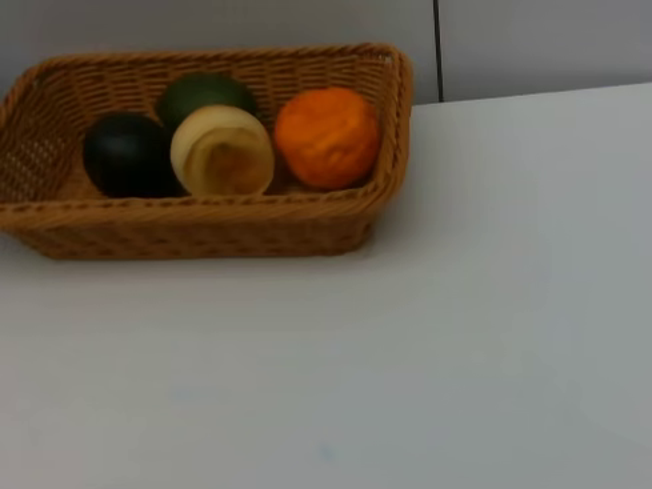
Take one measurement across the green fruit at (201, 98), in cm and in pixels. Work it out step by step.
True size ≈ 7.0 cm
Edges: (154, 107), (249, 89)
Apparent size = √((249 - 154)² + (107 - 89)²) = 97 px
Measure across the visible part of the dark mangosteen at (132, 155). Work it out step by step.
True size ≈ 5.6 cm
Edges: (83, 155), (168, 155)
Apparent size = 168 - 83 = 85 px
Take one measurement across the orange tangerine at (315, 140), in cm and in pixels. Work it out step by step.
True size ≈ 7.5 cm
Edges: (276, 145), (382, 132)
Apparent size = √((382 - 276)² + (145 - 132)²) = 107 px
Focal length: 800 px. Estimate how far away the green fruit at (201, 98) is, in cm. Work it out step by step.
Distance = focal length · true size / apparent size = 800 · 7.0 / 97 = 57.7 cm
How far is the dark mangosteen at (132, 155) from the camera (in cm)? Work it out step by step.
Distance = focal length · true size / apparent size = 800 · 5.6 / 85 = 52.7 cm
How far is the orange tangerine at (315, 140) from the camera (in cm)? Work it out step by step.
Distance = focal length · true size / apparent size = 800 · 7.5 / 107 = 56.1 cm
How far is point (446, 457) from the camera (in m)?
0.44
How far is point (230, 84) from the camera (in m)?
0.60
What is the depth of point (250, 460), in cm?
44.5
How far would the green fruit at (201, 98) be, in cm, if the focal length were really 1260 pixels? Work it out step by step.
Distance = focal length · true size / apparent size = 1260 · 7.0 / 97 = 90.9 cm
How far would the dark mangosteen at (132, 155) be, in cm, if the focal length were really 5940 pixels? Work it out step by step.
Distance = focal length · true size / apparent size = 5940 · 5.6 / 85 = 391.3 cm
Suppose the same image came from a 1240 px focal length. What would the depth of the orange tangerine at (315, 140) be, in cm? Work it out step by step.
Distance = focal length · true size / apparent size = 1240 · 7.5 / 107 = 86.9 cm
